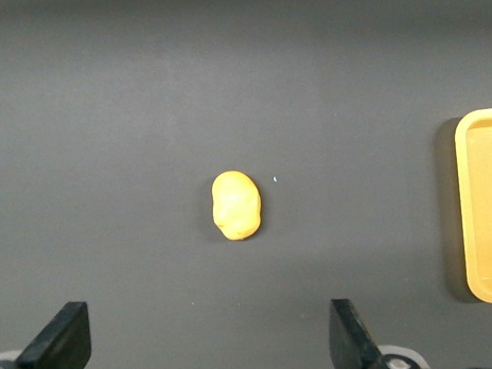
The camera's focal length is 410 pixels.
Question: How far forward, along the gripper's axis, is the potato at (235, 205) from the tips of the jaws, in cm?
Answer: 38.4

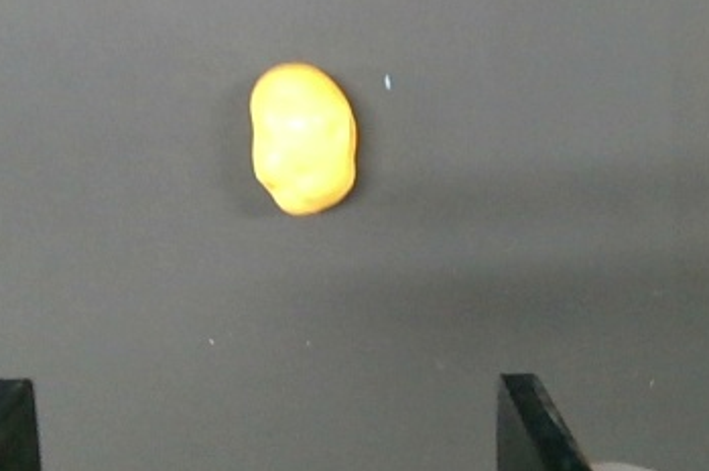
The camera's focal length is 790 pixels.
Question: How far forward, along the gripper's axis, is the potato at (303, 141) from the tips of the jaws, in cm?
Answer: 31.9

